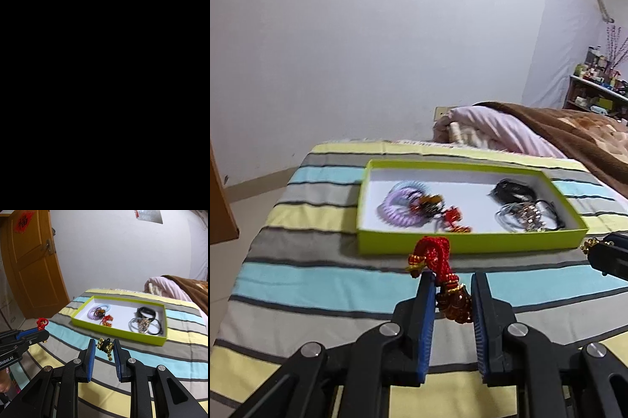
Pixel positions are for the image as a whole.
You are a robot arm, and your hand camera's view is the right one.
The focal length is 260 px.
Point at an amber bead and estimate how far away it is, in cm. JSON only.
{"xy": [446, 281], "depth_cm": 11.3}
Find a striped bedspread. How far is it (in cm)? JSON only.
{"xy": [329, 281], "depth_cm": 22.0}
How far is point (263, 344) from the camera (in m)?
0.151
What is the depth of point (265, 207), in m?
0.980
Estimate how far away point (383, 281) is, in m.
0.233
